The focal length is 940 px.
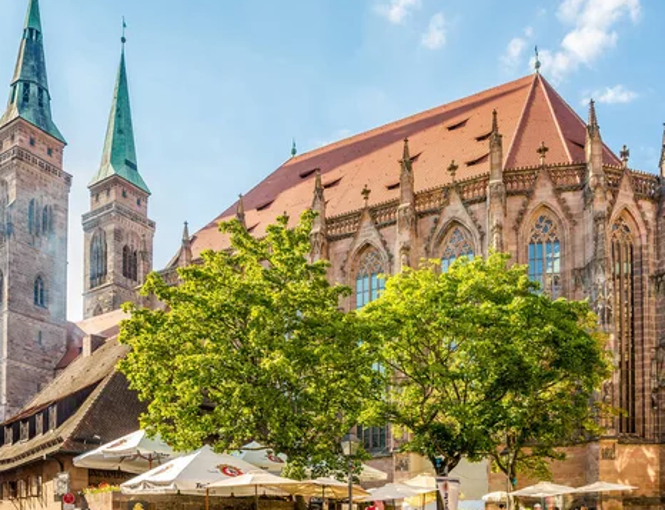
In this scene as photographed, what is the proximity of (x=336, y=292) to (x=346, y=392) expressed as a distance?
9.94 ft

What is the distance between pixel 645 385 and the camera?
4083cm

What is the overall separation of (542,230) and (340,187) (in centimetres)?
1471

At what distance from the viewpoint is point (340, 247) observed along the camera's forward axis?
49.1 metres

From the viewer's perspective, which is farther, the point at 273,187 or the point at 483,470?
the point at 273,187

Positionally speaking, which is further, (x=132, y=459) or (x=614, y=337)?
(x=614, y=337)

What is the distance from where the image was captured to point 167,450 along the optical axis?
25516mm

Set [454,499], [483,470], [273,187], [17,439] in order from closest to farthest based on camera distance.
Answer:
[454,499], [17,439], [483,470], [273,187]

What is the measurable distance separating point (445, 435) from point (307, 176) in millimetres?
32931

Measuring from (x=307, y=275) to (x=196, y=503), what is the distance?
685cm

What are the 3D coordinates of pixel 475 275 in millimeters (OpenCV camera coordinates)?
(4537, 632, 29785)

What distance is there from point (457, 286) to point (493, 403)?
376 centimetres

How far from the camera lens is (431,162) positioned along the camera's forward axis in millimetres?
49221

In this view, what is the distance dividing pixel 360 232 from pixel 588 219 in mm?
12079

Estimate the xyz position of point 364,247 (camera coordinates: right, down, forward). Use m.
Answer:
(1.64, -0.37, 48.09)

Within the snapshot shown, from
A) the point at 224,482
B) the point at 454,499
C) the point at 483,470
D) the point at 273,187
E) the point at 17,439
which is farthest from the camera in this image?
the point at 273,187

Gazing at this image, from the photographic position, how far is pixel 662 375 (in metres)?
40.7

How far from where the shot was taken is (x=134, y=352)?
25.1 meters

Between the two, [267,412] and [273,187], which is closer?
[267,412]

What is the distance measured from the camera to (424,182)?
47716mm

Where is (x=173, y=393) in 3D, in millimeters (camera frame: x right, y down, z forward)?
(-4160, 3618, 24500)

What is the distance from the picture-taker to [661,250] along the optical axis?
140ft

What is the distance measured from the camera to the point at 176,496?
2479cm
